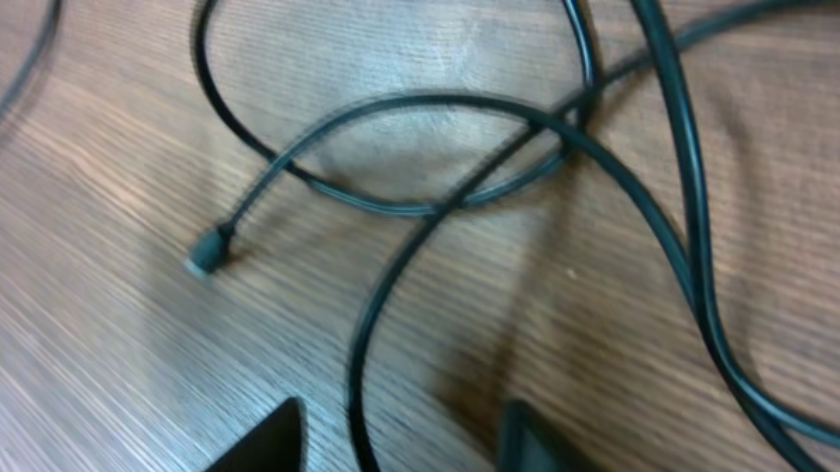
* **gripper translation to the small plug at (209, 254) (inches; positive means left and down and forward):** +2.6, -0.4, +2.4
